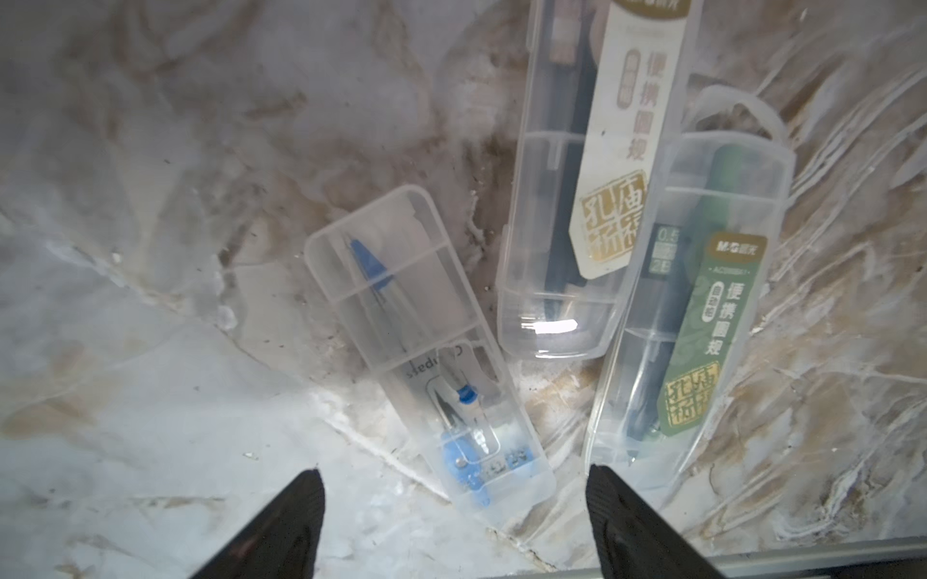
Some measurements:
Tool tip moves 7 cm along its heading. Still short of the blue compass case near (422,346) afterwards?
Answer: No
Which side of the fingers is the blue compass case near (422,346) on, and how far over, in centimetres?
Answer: 1.4 cm left
